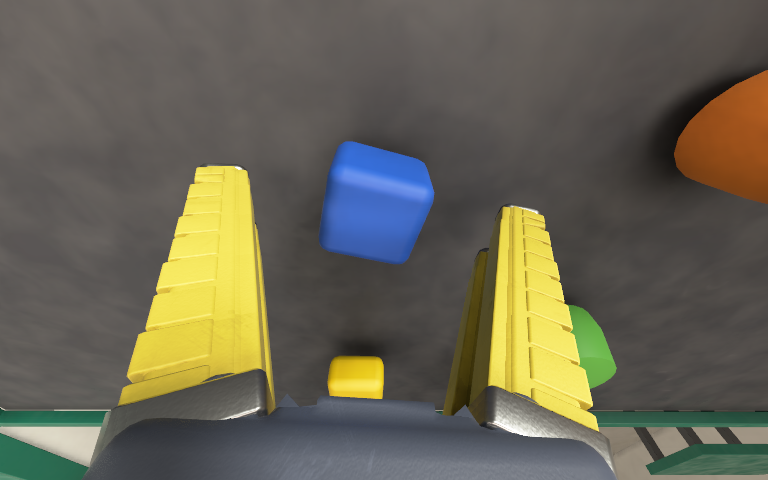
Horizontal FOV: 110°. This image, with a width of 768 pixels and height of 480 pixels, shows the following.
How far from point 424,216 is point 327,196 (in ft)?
0.16

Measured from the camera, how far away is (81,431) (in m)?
1.05

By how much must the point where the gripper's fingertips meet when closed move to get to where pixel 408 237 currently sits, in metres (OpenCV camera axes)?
(0.018, 0.009, 0.001)

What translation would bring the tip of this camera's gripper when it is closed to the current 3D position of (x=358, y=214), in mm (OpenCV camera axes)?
(-8, -2, -9)

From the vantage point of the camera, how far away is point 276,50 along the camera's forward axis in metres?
0.15

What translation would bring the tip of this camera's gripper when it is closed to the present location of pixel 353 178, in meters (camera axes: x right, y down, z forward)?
(-0.009, -0.018, -0.020)

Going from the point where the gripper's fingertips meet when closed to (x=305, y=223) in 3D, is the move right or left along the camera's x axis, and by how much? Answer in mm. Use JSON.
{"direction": "left", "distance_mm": 59}

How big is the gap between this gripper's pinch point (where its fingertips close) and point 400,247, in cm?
2.1

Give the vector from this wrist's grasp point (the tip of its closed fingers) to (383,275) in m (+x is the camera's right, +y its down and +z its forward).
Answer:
(0.004, 0.044, 0.111)

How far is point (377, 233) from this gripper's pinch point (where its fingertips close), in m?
0.008

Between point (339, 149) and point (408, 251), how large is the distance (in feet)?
0.22

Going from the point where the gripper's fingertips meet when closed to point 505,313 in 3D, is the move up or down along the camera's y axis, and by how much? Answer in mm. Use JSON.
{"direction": "down", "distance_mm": 33}

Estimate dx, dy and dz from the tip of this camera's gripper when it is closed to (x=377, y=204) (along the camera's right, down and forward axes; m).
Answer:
(0.002, -0.007, -0.013)

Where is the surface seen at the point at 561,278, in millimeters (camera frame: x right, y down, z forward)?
(170, 37, 261)

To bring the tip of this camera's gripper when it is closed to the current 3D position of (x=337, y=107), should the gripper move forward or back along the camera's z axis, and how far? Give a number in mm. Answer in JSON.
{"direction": "forward", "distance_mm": 20}

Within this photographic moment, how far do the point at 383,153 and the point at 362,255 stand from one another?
5.8 cm

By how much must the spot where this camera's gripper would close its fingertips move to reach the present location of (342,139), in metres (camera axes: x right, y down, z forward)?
(-0.022, -0.055, 0.032)

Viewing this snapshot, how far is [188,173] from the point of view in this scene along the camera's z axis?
193 mm

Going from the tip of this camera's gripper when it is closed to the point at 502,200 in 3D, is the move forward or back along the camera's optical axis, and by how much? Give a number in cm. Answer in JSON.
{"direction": "forward", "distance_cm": 6.1}

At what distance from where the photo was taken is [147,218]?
216 millimetres
